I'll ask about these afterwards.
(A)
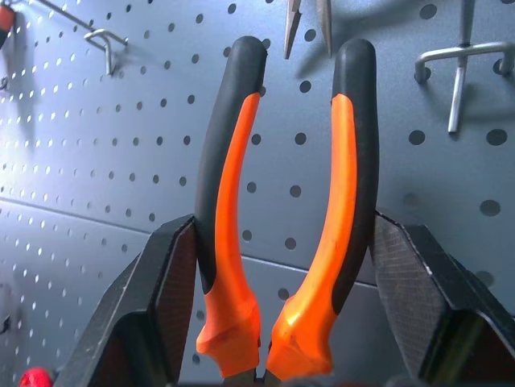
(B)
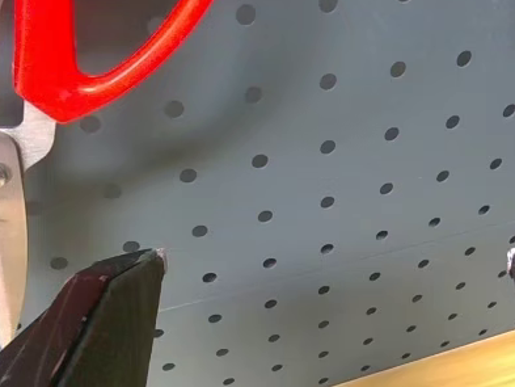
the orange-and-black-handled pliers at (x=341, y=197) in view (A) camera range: 3.3 inches
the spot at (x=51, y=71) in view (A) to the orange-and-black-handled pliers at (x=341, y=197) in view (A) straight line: 12.3 inches
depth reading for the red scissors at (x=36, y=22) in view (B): 4.1 inches
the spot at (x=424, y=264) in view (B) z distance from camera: 9.2 inches
